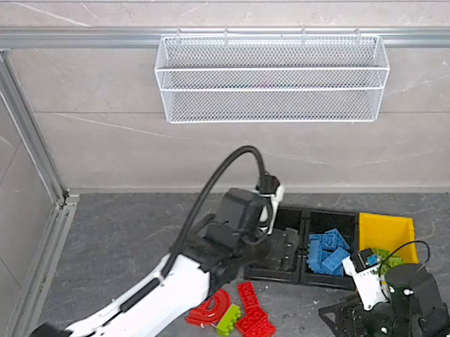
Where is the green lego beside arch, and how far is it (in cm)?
(231, 316), 97.1 cm
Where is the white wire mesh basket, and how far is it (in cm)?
(228, 76), 91.9 cm
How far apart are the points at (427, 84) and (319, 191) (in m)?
0.37
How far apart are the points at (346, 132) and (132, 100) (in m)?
0.50
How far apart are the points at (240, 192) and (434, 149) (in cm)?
69.6
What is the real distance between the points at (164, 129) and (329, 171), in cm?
42.4
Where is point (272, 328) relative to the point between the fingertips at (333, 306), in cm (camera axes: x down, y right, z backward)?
6.4, -10.9, -12.1
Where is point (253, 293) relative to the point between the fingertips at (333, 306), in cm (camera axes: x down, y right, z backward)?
-0.1, -14.9, -17.3
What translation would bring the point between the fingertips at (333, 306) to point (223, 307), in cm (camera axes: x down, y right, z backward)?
2.5, -21.1, -14.6
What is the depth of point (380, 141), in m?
1.15
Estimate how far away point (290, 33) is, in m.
0.91
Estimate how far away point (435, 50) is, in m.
0.97
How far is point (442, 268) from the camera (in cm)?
108.4
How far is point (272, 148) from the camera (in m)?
1.17
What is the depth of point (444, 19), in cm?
92.4
